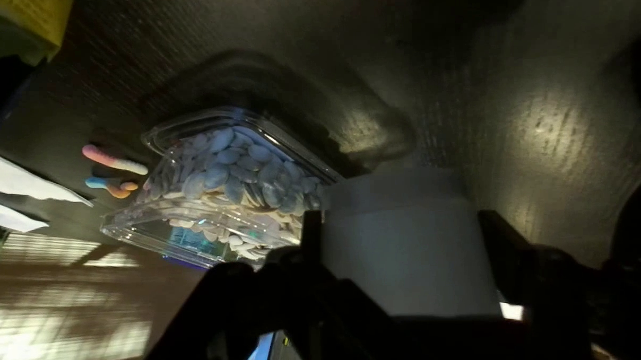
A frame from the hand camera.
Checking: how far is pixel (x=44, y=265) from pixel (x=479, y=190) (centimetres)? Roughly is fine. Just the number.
313

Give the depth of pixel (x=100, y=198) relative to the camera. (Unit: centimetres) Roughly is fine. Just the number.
54

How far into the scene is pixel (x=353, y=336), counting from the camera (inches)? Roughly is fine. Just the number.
3

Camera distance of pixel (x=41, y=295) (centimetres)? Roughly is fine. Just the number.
262

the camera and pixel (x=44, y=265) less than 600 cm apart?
yes

